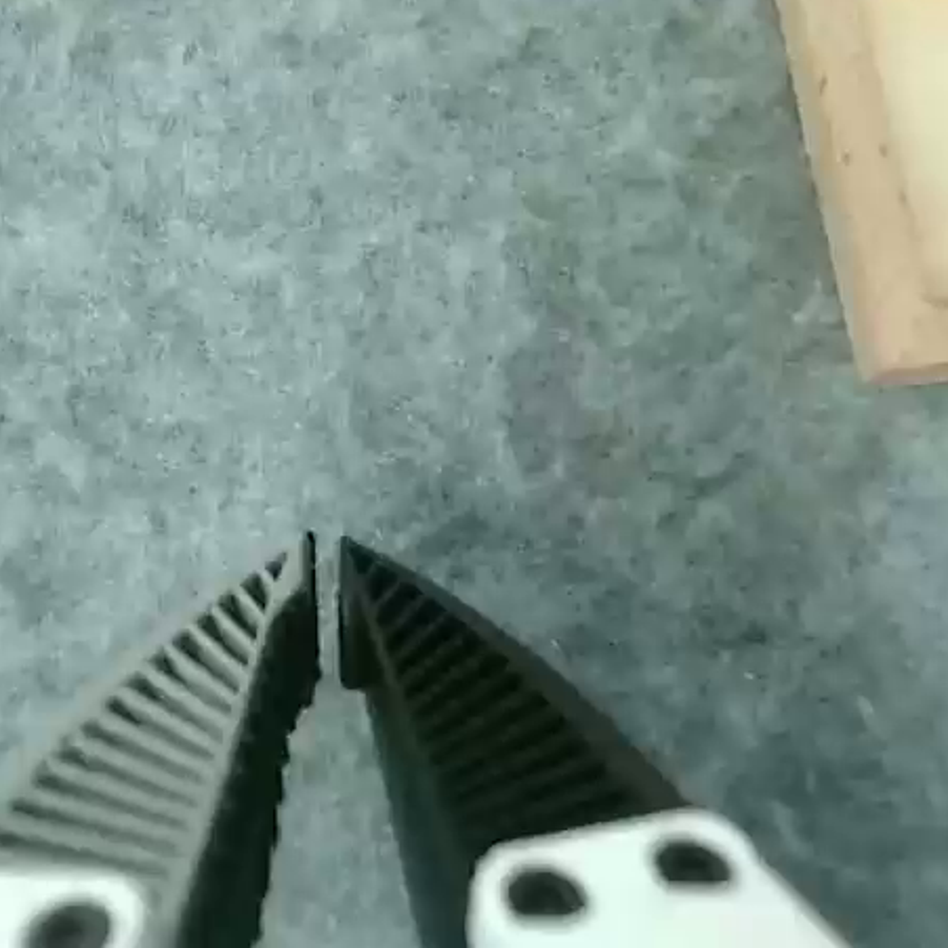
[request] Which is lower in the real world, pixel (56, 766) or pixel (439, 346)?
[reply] pixel (439, 346)
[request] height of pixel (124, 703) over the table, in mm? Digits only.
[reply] 52
